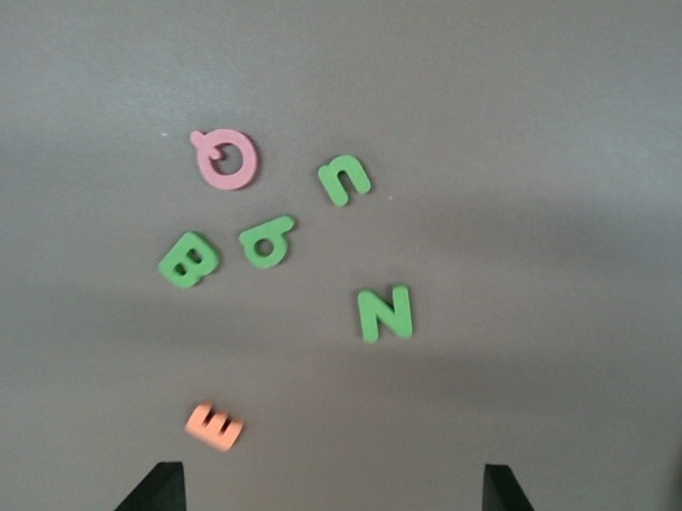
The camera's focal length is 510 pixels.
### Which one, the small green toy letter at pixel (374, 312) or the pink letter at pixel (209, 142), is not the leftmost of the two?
The small green toy letter.

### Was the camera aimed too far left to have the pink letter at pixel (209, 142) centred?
No.

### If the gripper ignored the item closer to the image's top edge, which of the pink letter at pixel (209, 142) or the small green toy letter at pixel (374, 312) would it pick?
The small green toy letter.

